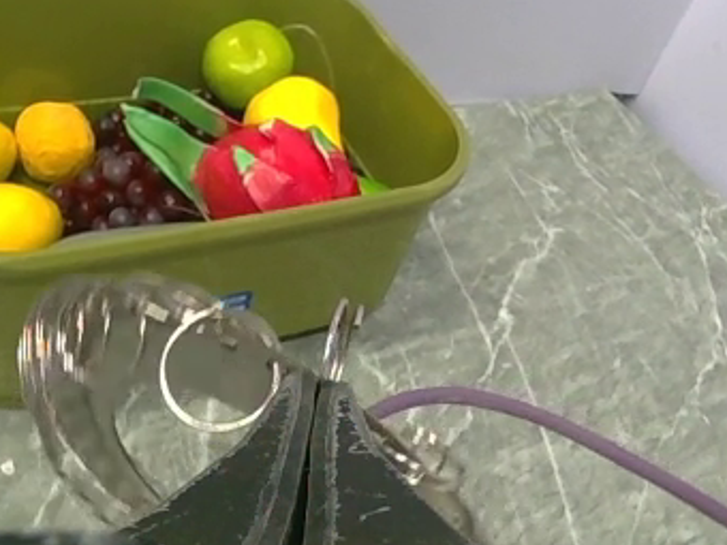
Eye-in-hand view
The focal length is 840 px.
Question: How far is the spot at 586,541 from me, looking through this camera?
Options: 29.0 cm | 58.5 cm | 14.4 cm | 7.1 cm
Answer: 58.5 cm

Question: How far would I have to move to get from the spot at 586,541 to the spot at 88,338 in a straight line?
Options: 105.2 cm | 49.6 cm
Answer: 49.6 cm

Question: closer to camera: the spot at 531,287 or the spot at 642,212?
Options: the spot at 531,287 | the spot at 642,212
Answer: the spot at 531,287

